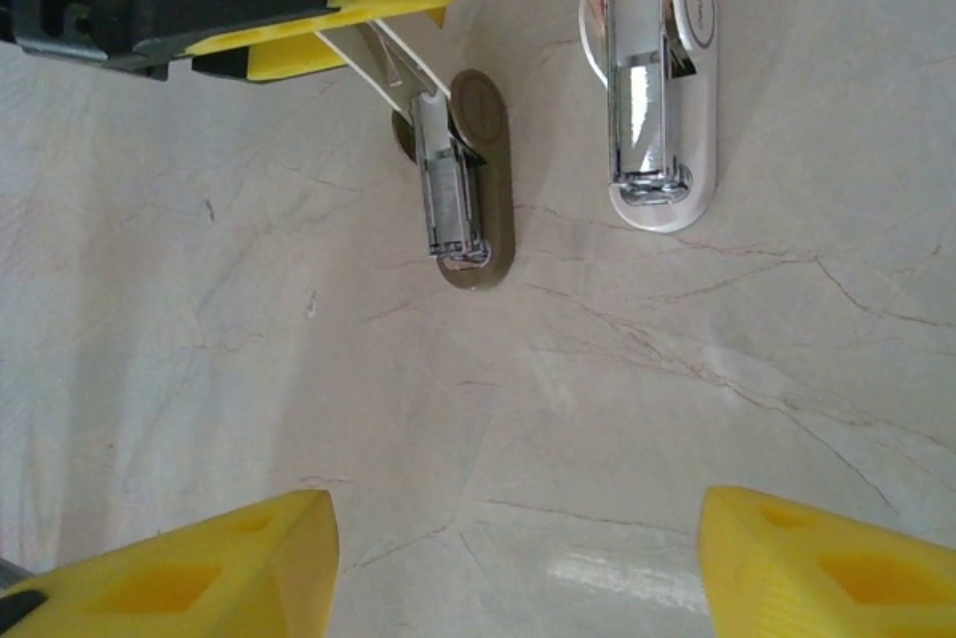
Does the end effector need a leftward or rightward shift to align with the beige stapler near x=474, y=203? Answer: Left.
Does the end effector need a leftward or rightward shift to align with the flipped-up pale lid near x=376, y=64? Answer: Left.
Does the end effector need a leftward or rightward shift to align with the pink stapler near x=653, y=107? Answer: Right.
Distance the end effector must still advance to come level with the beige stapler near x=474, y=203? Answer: 11.7 centimeters.
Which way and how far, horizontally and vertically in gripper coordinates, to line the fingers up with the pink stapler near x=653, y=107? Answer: Right: 3.4 centimeters and up: 4.4 centimeters.
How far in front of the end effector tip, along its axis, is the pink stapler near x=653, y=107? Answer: 8.9 centimeters.
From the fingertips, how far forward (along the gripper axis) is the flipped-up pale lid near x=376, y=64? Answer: 12.2 centimeters.
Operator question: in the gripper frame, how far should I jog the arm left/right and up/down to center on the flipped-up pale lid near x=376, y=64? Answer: Left: 3.9 centimeters and up: 5.0 centimeters.
